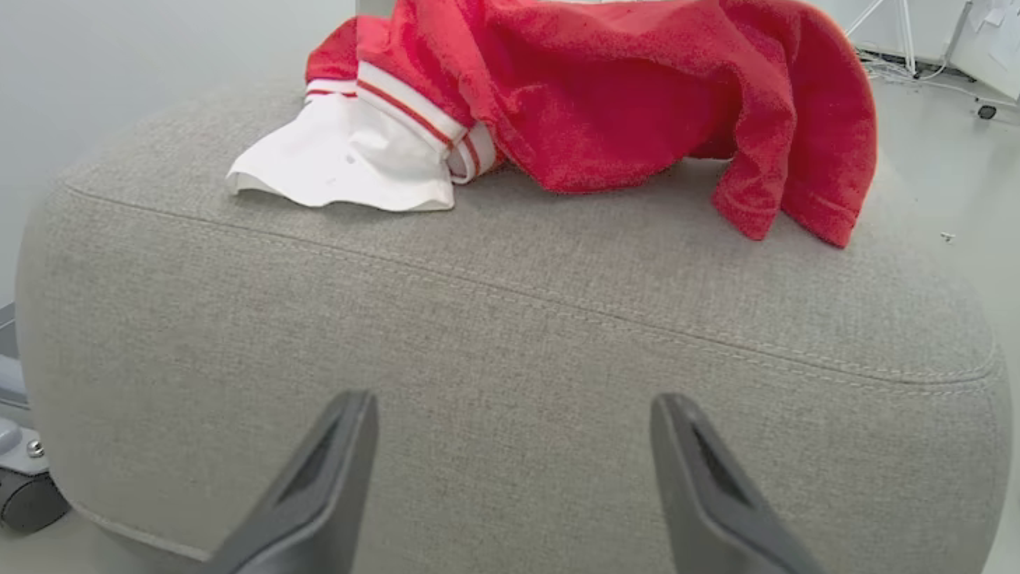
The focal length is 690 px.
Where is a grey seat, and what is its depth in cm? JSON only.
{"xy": [505, 317], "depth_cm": 30.9}
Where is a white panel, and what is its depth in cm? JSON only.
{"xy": [337, 160], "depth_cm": 33.9}
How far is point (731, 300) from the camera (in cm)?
30.6
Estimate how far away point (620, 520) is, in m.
0.316
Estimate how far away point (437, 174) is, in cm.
33.8
